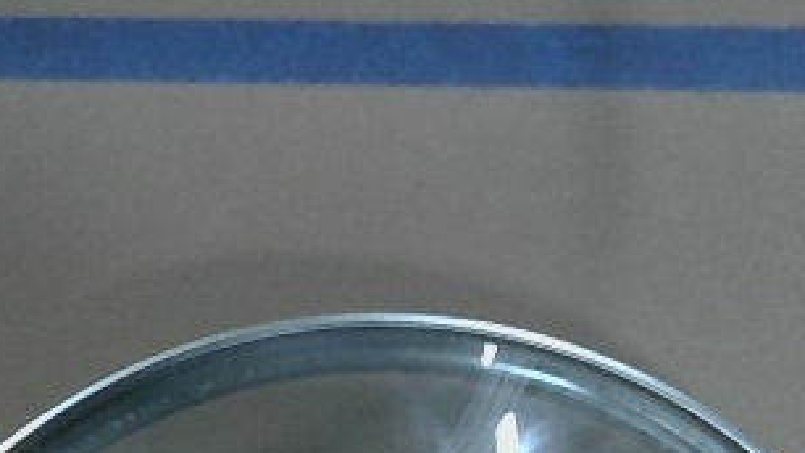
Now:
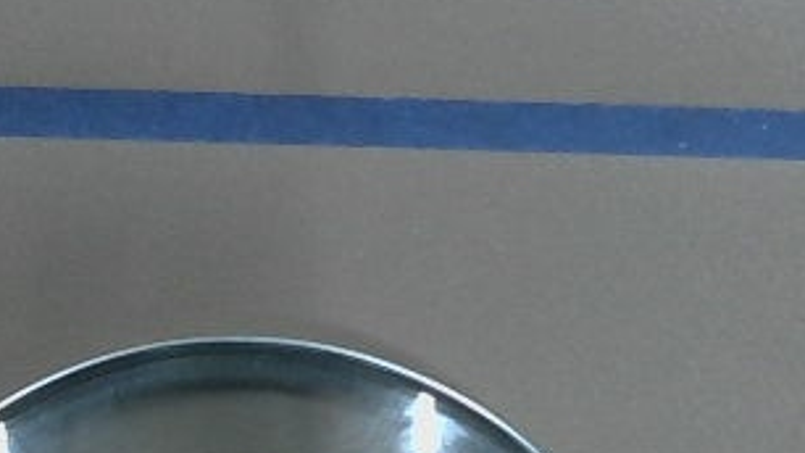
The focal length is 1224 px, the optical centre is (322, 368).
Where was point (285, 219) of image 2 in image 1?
[398, 182]
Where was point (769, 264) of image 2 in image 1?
out of view
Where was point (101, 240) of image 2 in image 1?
[167, 210]
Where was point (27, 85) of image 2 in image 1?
[76, 16]
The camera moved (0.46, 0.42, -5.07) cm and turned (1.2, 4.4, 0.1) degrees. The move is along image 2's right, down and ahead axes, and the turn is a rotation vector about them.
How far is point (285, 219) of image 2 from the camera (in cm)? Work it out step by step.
Match in image 1: (398, 182)
Lens distortion: small
Corrected for the turn = (398, 182) rotated by (-1.2, -4.4, -0.1) degrees = (304, 208)
Parallax in x = 304 - 285 = 19 px
Pixels from centre = 304 - 322 = -18 px
Depth = (focal length * move right - pixels from centre * move ahead) / parallax = (1224 * 0.46 - (-18) * (-5.07)) / 19 = (563.04 - 91.26) / 19 = 471.78 / 19 = 24.8 cm
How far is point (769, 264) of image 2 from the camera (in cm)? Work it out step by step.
Match in image 1: out of view, so can't triangulate
Estimated depth ≈ 24.6 cm
